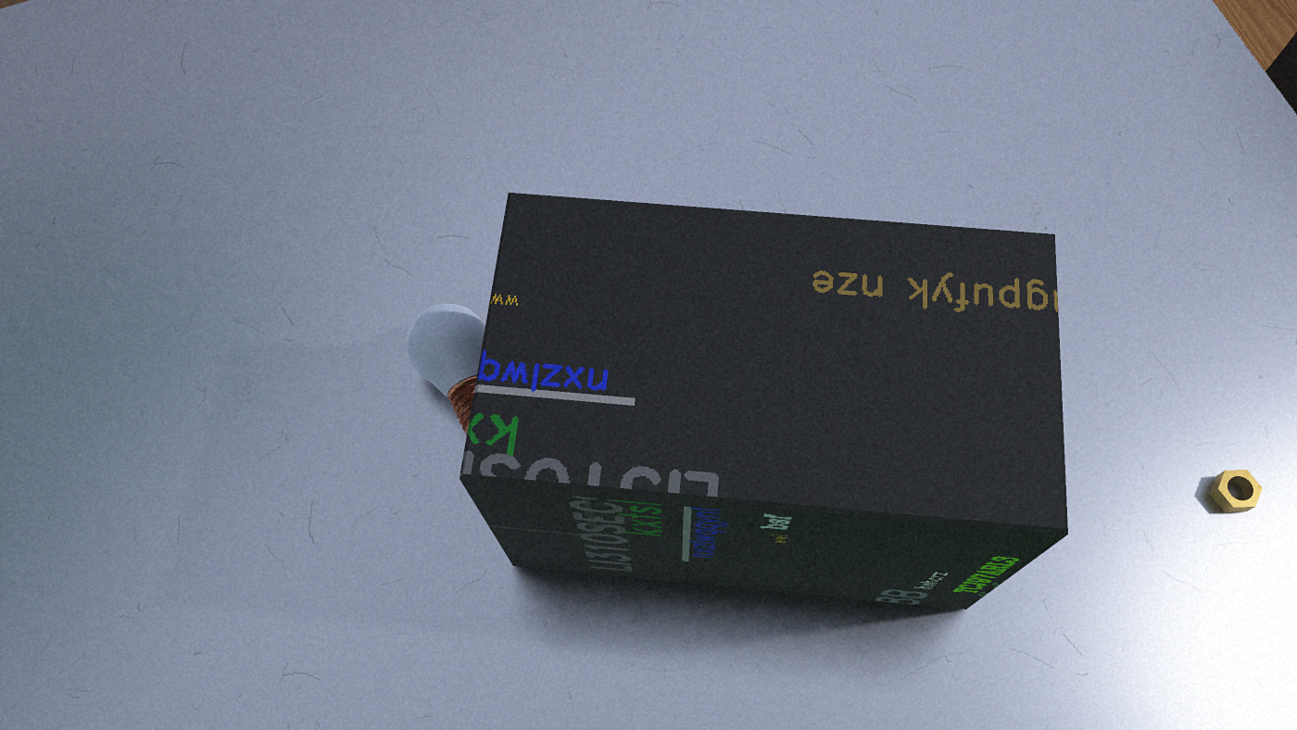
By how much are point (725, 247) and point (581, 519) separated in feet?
0.206

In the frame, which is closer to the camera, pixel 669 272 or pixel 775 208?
pixel 669 272

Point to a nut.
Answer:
(1243,483)

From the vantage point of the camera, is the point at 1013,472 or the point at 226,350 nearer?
the point at 1013,472

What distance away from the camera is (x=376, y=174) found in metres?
0.325

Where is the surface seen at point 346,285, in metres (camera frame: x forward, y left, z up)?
(0.311, 0.085, 0.022)

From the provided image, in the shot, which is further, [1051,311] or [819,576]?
[819,576]

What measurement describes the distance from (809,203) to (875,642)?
0.406ft

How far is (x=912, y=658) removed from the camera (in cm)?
27.0

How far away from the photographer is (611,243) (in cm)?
22.6

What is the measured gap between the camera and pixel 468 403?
280 mm

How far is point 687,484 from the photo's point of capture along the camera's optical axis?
20.7cm

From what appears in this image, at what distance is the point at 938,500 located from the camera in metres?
0.205

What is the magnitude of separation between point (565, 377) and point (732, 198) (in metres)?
0.122

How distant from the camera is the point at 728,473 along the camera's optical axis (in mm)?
207

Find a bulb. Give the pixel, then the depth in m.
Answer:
[448, 353], 0.282 m

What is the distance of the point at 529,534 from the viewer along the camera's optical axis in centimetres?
24.6

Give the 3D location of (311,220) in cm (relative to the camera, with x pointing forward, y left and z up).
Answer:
(32.0, 9.7, 4.2)
